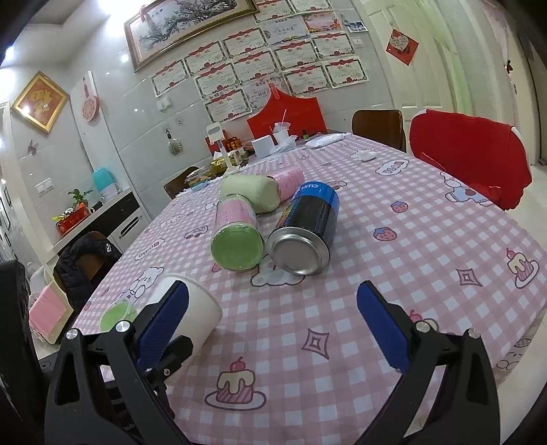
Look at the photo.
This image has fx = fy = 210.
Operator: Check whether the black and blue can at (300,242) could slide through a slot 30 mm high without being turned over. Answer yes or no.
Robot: no
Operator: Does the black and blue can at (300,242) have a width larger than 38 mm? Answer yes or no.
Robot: yes
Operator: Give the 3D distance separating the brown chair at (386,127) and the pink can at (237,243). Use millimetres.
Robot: approx. 754 mm
